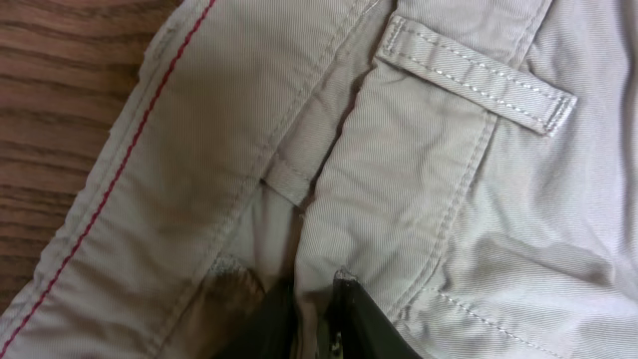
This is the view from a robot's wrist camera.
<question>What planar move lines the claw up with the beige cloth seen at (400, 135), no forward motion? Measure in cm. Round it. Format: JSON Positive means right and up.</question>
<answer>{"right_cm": 2, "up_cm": 4}</answer>
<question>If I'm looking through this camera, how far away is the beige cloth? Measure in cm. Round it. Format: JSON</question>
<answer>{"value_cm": 9}</answer>
